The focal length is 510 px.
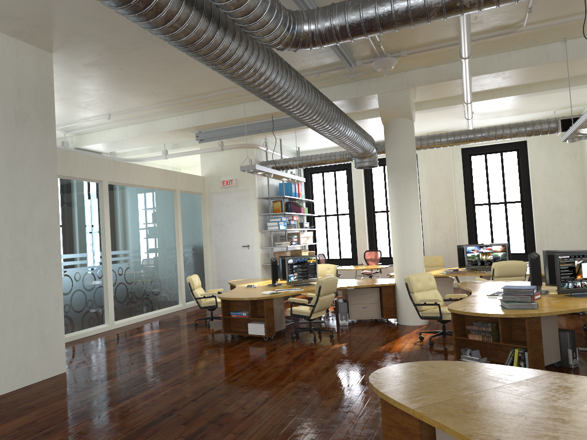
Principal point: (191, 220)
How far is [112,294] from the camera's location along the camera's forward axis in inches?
409

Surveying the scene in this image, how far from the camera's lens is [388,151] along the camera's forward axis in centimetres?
927

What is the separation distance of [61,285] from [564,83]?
1016cm

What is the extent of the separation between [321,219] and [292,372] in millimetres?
16421

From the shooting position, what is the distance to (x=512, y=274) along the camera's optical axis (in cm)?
938

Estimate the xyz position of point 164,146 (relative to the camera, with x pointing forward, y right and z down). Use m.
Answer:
(14.11, -0.75, -2.04)

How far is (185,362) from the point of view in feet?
23.4

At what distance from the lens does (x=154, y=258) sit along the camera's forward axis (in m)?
12.0

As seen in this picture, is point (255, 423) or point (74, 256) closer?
point (255, 423)

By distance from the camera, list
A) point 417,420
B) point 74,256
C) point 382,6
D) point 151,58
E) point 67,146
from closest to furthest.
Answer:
point 417,420
point 382,6
point 151,58
point 74,256
point 67,146

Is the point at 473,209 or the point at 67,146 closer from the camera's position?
the point at 67,146

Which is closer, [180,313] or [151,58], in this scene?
[151,58]

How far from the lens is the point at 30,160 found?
666 centimetres

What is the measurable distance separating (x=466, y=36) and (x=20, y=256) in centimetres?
615

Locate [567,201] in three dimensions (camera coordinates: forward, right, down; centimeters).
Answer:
(1330, 983, -47)

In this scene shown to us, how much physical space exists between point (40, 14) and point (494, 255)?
994 centimetres

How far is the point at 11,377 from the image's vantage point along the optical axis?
20.2 feet

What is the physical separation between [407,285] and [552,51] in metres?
4.25

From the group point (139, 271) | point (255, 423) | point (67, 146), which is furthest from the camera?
point (67, 146)

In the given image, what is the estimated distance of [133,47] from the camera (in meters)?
7.10

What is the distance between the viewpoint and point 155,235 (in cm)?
1207

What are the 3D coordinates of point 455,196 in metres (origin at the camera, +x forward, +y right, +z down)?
(14.57, 7.55, -0.67)

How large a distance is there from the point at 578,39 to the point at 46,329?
29.0 ft
